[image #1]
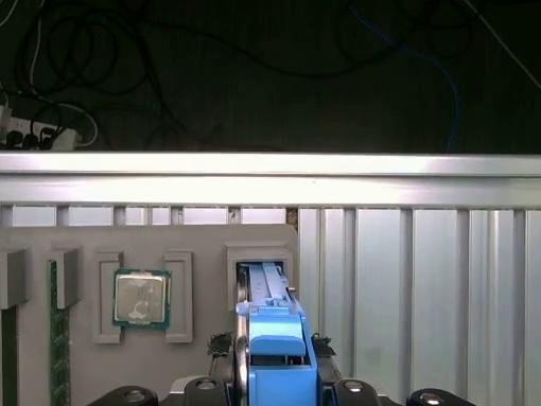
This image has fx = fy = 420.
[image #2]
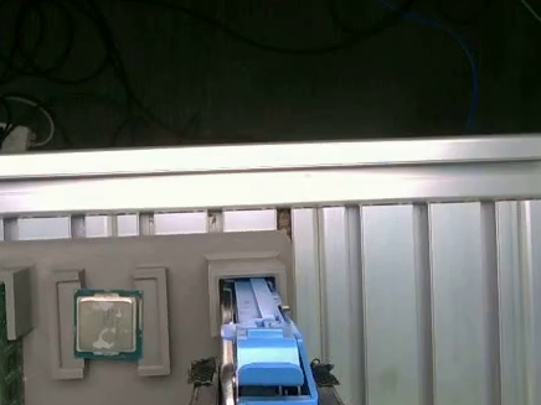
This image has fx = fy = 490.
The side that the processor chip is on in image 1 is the left.
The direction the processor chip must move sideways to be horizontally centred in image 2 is right.
